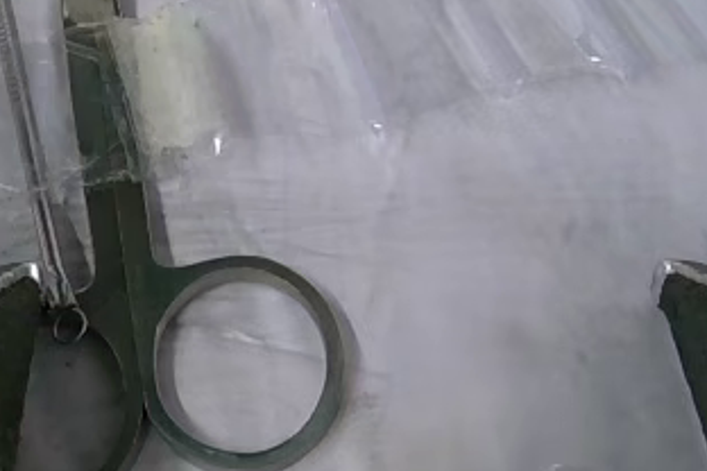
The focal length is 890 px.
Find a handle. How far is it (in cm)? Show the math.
Position in the image: (177, 286)
Edges: (144, 378), (346, 354)
Size in pixels = sqrt((346 - 144)^2 + (378 - 354)^2) = 203 px
Actual size ≈ 2.3 cm
Depth = focal length * actual size / size in pixels = 890 * 2.3 / 203 = 10.1 cm
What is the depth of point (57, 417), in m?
0.098
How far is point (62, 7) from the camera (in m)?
0.142
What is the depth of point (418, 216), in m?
0.111
